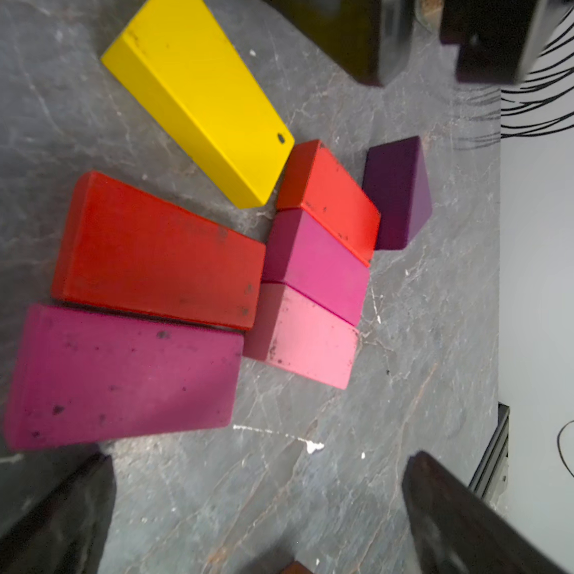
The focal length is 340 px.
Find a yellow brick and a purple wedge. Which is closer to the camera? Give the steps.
Yellow brick: at (200, 85), depth ≈ 9.8 cm
Purple wedge: at (399, 190), depth ≈ 17.6 cm
Compare the depths: 9.8 < 17.6
Closer: yellow brick
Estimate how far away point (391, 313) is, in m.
0.226
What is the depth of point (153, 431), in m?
0.092
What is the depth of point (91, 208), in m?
0.079
